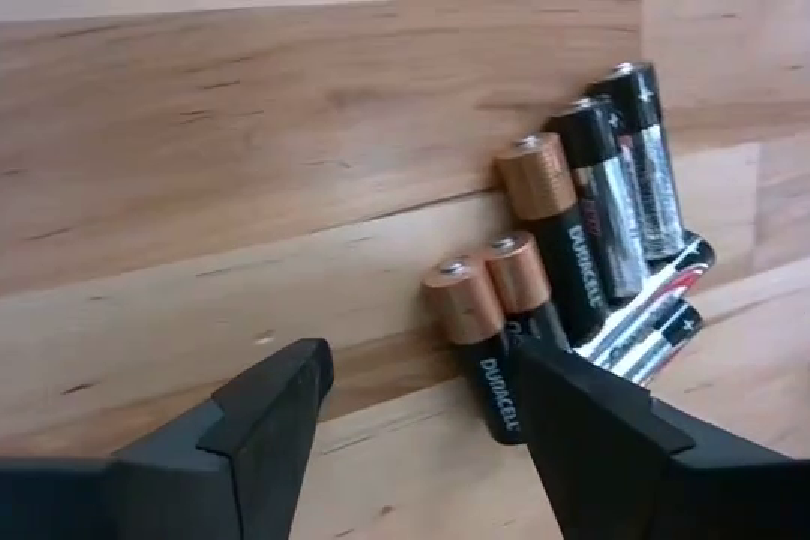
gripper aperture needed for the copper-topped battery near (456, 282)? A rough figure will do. 12 millimetres
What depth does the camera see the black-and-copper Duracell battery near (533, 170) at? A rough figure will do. 96 millimetres
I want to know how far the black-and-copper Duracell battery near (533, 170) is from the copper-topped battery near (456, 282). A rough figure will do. 27 millimetres
